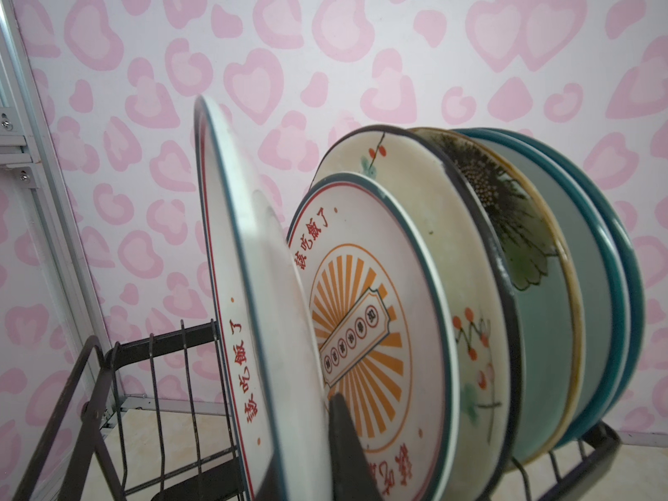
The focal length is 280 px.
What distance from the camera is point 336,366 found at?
180mm

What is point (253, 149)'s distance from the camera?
1.177 feet

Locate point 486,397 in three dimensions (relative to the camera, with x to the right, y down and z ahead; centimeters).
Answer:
(5.0, 4.6, 9.7)

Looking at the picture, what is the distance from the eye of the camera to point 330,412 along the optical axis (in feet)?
0.274

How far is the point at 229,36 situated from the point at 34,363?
0.488m

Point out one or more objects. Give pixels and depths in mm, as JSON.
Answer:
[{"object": "orange sunburst plate", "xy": [373, 325], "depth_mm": 145}]

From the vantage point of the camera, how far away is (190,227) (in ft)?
1.277

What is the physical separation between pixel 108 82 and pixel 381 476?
0.471 m

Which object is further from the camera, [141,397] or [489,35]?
[141,397]

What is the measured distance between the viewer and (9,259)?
331 millimetres

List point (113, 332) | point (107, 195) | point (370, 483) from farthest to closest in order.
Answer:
point (113, 332) → point (107, 195) → point (370, 483)

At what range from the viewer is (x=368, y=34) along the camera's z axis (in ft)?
1.062

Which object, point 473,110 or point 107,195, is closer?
point 473,110

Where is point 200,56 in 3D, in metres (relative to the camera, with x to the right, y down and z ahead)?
(-0.163, -0.218, 0.328)

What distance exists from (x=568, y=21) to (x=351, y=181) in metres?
0.356

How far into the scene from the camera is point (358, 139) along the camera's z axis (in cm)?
15.4

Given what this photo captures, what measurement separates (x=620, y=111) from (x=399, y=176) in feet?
1.258

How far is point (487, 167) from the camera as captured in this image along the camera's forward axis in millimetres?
133
